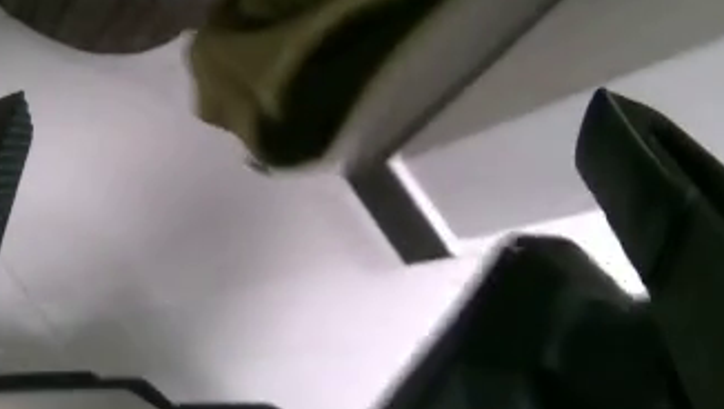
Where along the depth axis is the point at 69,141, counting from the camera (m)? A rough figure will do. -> roughly 0.77 meters
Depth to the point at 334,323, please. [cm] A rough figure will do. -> roughly 93 centimeters
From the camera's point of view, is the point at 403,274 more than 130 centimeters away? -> no
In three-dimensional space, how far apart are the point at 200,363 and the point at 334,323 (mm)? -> roughly 186 millimeters
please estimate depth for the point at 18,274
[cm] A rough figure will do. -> roughly 71 centimeters
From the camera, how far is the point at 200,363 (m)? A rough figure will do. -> roughly 0.82 meters
